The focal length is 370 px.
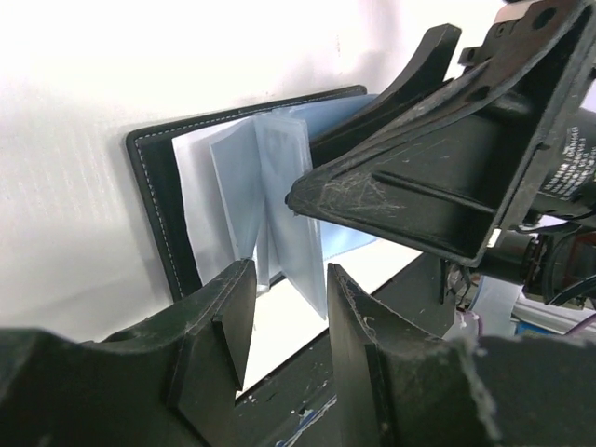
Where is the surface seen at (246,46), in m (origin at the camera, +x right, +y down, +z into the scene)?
(-0.027, -0.087, 0.174)

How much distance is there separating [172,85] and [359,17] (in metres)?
0.137

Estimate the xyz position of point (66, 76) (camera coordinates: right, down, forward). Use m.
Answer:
(-0.082, -0.052, 0.126)

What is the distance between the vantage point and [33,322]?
135 mm

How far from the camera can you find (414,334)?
74 mm

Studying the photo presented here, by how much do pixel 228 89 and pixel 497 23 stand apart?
0.133m

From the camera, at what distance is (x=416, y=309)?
0.379 metres

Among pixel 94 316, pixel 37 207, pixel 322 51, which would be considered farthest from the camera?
pixel 322 51

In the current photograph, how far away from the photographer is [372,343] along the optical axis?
6.8 centimetres

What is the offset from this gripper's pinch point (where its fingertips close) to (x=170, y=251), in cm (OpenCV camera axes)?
(-5.6, -0.5, 1.7)

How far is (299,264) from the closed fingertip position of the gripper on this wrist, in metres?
0.040

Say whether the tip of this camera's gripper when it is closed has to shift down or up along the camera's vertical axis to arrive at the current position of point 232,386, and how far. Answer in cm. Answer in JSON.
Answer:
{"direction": "down", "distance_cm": 2.7}

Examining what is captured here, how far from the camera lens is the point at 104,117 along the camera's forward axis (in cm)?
13.7

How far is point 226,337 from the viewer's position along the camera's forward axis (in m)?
0.088

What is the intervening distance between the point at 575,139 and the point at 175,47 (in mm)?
180

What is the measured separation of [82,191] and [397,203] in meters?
0.123

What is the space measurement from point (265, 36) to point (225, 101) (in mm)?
41

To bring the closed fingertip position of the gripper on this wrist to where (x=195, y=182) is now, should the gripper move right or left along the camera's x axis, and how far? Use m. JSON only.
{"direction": "left", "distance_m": 0.045}

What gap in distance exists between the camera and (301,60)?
0.657ft

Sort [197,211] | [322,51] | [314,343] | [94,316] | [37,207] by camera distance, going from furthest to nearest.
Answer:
1. [314,343]
2. [322,51]
3. [197,211]
4. [94,316]
5. [37,207]

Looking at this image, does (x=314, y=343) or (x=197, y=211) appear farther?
(x=314, y=343)

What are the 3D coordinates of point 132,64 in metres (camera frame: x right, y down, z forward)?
(-0.066, -0.063, 0.140)

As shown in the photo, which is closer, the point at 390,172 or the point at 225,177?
the point at 390,172

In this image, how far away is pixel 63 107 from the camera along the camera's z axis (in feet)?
0.416

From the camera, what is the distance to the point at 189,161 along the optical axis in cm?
16.3

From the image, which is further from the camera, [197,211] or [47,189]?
[197,211]

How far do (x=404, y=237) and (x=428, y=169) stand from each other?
2.9 cm
